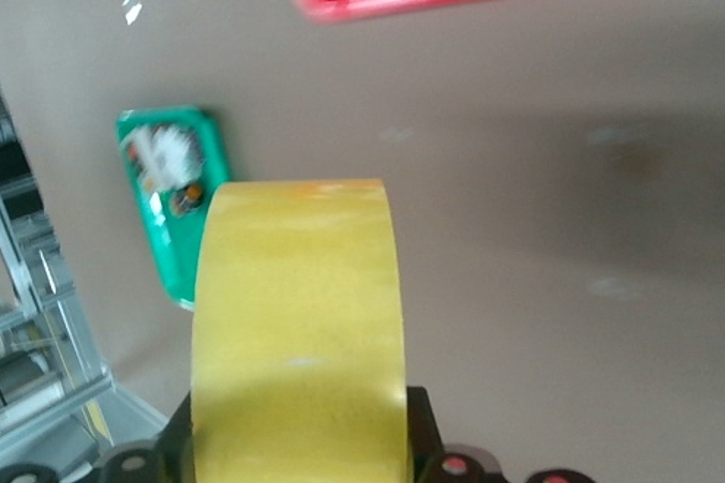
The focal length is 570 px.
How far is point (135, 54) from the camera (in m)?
0.852
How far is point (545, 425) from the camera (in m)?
0.569
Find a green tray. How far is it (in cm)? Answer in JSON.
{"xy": [173, 236], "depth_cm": 94.5}
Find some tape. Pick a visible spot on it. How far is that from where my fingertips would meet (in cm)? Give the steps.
Where the fingertips would meet: pixel (313, 416), depth ~ 16.4 cm
Tape: pixel (296, 340), depth ~ 13.4 cm
Forward = object depth - fingertip depth = 13.4 - 16.4 = -3.0 cm
Right of the fingertips ~ -0.2 cm
Down from the fingertips ~ -2.9 cm
Total distance = sqrt(forward**2 + right**2 + down**2) = sqrt((-3.0)**2 + (-0.2)**2 + (-2.9)**2) = 4.2 cm
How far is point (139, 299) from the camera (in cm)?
119.7
